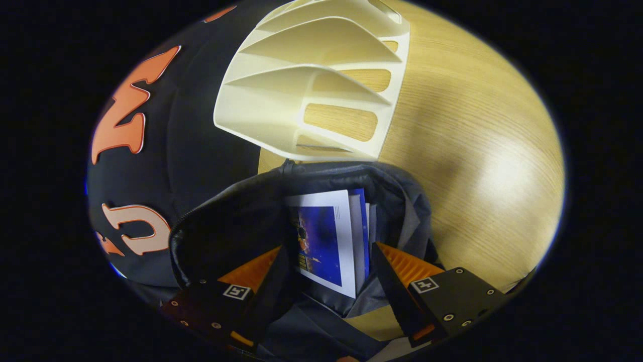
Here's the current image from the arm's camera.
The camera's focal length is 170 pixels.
The spot at x=431, y=123 is at a depth of 144 millimetres.
The spot at x=372, y=167 is at a depth of 181 millimetres.
The spot at x=334, y=97 is at a depth of 244 millimetres.
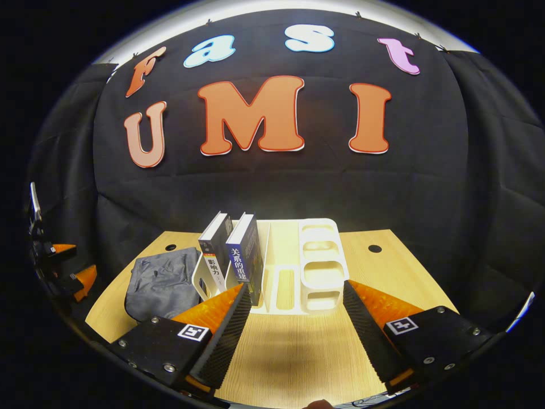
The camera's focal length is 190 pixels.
The spot at x=336, y=194 is at a depth of 640 millimetres.
The spot at x=361, y=195 is at a depth of 630 millimetres.
The spot at x=326, y=83 is at a depth of 458 millimetres.
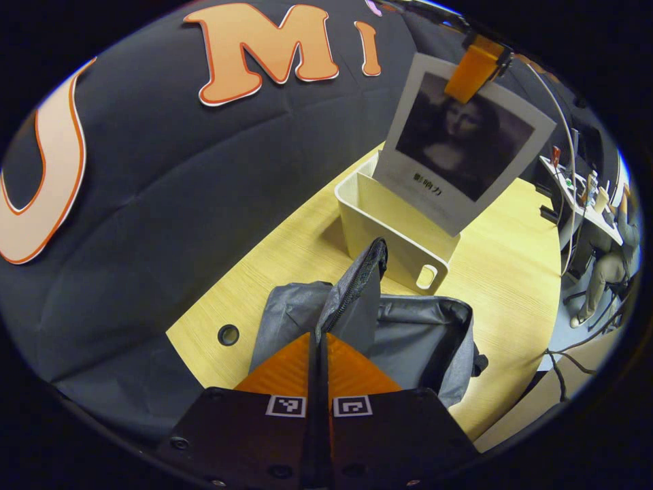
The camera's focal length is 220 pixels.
The spot at x=203, y=248 is at a depth of 397 millimetres.
The spot at x=356, y=357 is at a depth of 104 millimetres.
The spot at x=130, y=269 is at a depth of 258 millimetres.
